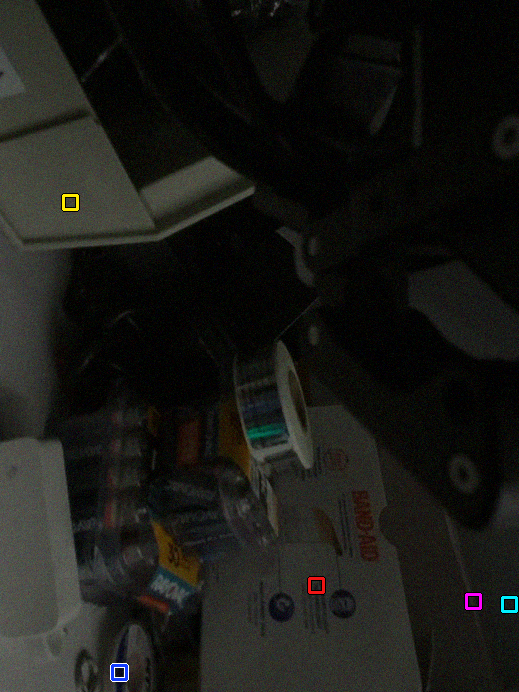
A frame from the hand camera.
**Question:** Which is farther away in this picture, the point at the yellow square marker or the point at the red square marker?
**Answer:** The point at the red square marker

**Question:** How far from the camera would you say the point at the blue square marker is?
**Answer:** 29.6 centimeters

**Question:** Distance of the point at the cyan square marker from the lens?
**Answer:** 32.0 centimeters

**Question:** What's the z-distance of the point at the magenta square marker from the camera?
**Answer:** 31.0 centimeters

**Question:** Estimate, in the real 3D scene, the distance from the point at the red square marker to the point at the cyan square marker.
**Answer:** 10.5 centimeters

